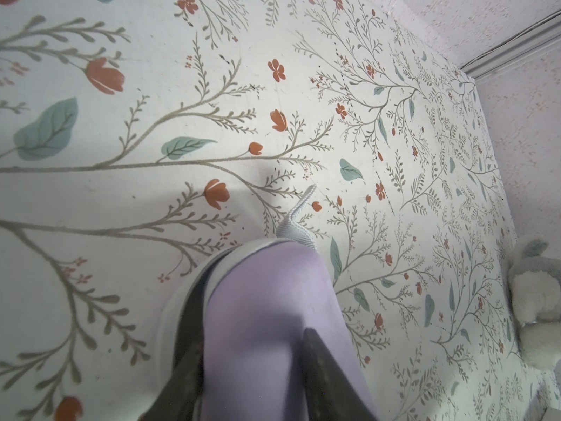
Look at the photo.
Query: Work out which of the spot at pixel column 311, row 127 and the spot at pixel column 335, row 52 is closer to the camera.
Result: the spot at pixel column 311, row 127
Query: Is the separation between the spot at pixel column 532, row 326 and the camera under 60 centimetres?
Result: yes
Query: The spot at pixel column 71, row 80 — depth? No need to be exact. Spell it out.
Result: ten centimetres
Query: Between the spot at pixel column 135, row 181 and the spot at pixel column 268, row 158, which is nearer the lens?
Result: the spot at pixel column 135, row 181
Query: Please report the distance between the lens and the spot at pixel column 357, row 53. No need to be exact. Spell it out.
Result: twenty-six centimetres
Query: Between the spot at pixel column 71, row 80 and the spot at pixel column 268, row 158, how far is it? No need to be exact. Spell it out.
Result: eleven centimetres
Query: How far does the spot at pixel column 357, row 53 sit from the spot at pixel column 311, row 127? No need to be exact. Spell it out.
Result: thirteen centimetres
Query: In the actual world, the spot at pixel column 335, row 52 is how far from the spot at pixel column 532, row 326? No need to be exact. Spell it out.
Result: forty-nine centimetres
